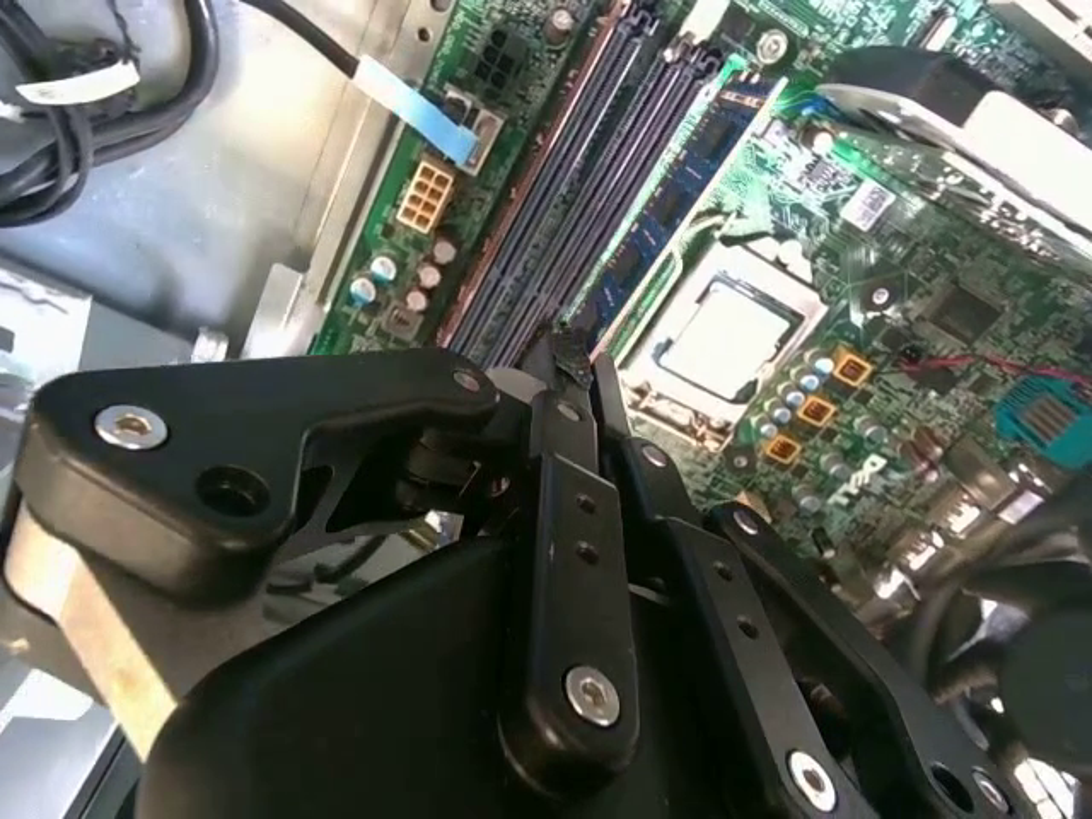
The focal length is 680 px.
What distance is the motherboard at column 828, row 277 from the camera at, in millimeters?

The depth is 216 mm.

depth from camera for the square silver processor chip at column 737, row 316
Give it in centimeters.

I'd say 21.8 cm.

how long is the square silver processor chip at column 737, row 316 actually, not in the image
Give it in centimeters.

My estimate is 6.6 cm.

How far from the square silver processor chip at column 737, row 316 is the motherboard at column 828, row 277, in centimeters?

About 3.2 cm.

